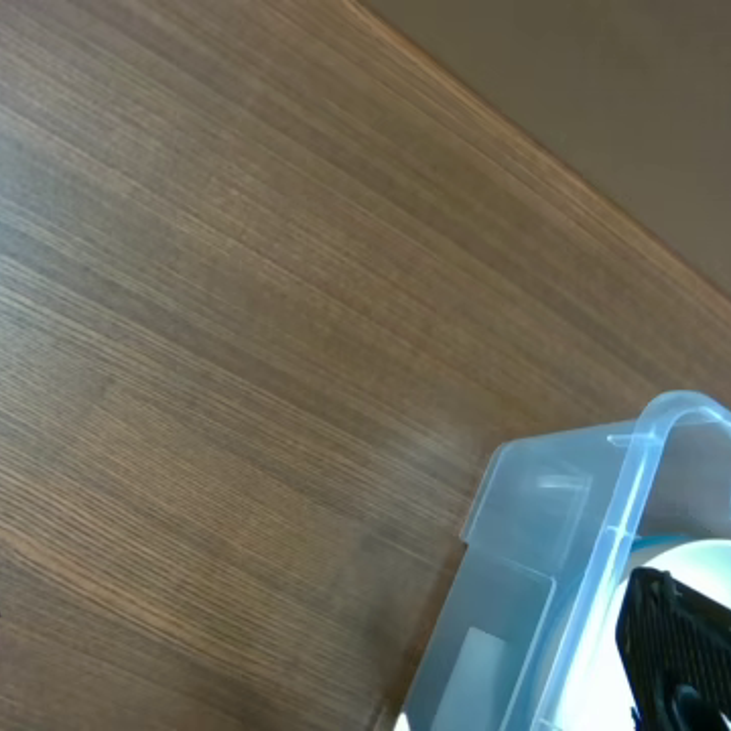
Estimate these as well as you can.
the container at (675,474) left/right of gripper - Right
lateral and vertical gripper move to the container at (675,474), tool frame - Right: 0.19 meters / down: 0.13 meters
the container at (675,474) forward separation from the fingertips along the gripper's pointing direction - 0.21 meters
